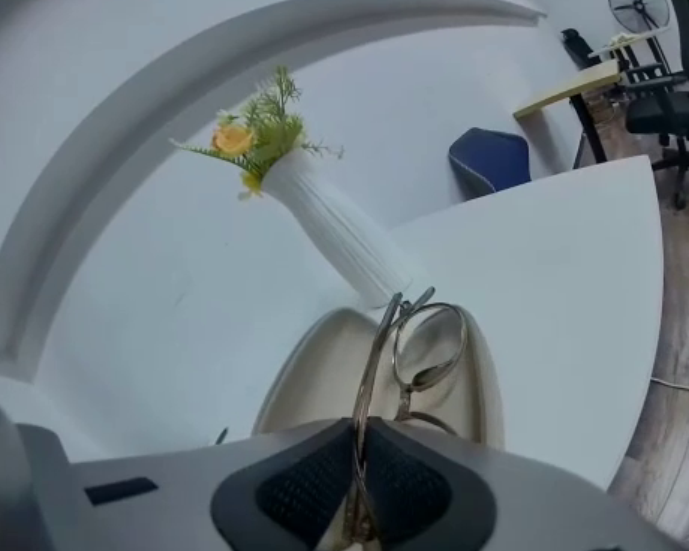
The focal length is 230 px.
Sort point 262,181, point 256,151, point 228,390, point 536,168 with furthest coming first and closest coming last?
point 536,168 > point 228,390 > point 262,181 > point 256,151

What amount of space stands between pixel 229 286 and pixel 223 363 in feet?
0.67

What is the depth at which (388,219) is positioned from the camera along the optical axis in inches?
27.62

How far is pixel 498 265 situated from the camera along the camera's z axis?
0.688 ft

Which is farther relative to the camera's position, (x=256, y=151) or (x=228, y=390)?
(x=228, y=390)

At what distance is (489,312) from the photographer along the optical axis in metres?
0.17

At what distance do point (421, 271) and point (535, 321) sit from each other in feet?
0.66

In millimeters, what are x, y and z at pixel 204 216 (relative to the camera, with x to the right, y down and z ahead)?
(-363, -160, 550)

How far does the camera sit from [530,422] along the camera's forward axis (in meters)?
0.09

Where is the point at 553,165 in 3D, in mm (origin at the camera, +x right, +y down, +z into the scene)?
(1328, -781, 1083)

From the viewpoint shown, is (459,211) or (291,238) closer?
(459,211)

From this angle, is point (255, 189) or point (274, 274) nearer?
point (255, 189)

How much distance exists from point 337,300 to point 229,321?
0.950 feet

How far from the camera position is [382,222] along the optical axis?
2.284ft

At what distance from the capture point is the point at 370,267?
12.17 inches

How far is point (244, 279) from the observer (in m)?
0.57

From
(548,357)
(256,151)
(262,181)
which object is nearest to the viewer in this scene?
(548,357)

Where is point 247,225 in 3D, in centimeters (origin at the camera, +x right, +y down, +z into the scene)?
(-25.3, -13.5, 58.1)

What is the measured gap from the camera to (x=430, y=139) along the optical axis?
77.1 cm

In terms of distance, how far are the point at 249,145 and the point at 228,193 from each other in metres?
0.39

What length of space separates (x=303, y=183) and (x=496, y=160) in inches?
32.04

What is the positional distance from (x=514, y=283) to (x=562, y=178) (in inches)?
7.97

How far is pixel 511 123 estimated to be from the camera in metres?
0.96
